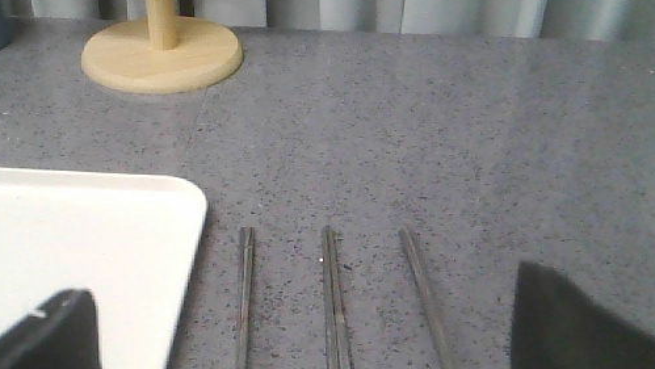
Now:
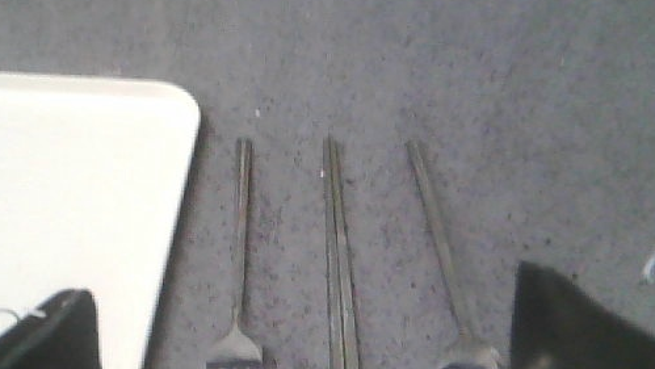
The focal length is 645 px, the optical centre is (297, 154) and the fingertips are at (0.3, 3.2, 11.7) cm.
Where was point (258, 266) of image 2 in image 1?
[260, 345]
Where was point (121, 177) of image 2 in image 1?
[131, 262]
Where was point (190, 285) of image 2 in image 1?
[195, 363]
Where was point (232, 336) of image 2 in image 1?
out of view
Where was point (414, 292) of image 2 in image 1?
out of view
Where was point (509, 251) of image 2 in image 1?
[500, 331]
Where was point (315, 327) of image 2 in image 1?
out of view
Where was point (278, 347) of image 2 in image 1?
out of view
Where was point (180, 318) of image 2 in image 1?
out of view
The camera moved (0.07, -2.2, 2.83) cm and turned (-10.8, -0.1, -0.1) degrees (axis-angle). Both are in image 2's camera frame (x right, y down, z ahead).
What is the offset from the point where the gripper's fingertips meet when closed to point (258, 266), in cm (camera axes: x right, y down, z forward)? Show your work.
Match in image 1: (260, 345)
Lens distortion: small
Without the rotation = (260, 345) rotated by (10.8, 0.1, 0.1) degrees = (262, 218)
Disparity in y = 218 - 266 = -48 px
Pixels from centre = 218 - 154 = 64 px
Depth = (focal length * move down - pixels from centre * move ahead) / disparity = (645 * (-2.2) - 64 * 2.83) / (-48) = (-1419 - 181.12) / (-48) = -1600.12 / (-48) = 33.3 cm
Right of the camera = (x - centre x) * depth / focal length = (258 - 297) * 33.3 / 645 = -2.0 cm
Down from the camera = (y - centre y) * depth / focal length = (266 - 154) * 33.3 / 645 = 5.8 cm
Offset = (right, down, depth) - fingertips = (-2.0, 5.8, 33.3) - (0.3, 3.2, 11.7) = (-2.3, 2.6, 21.6) cm
Between the fingers? no
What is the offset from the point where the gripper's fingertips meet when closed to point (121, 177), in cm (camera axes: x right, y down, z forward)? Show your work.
Match in image 1: (131, 262)
Lens distortion: small
Without the rotation = (131, 262) rotated by (10.8, 0.1, 0.1) degrees = (134, 139)
Disparity in y = 139 - 177 = -38 px
Pixels from centre = 139 - 154 = -15 px
Depth = (focal length * move down - pixels from centre * move ahead) / disparity = (645 * (-2.2) - (-15) * 2.83) / (-38) = (-1419 - (-42.45)) / (-38) = -1376.55 / (-38) = 36.2 cm
Right of the camera = (x - centre x) * depth / focal length = (121 - 297) * 36.2 / 645 = -9.9 cm
Down from the camera = (y - centre y) * depth / focal length = (177 - 154) * 36.2 / 645 = 1.3 cm
Offset = (right, down, depth) - fingertips = (-9.9, 1.3, 36.2) - (0.3, 3.2, 11.7) = (-10.2, -1.9, 24.5) cm
Between the fingers? no
